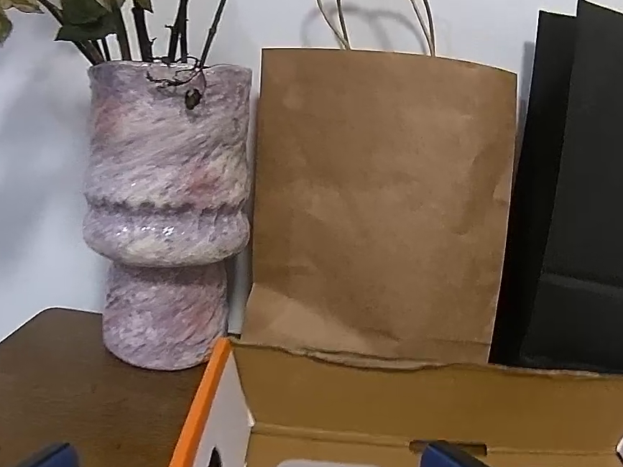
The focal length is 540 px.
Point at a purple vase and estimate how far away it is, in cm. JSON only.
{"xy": [167, 176], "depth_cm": 35.3}
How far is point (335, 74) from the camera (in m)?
0.375
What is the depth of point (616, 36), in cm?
26.6
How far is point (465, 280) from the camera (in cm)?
38.5
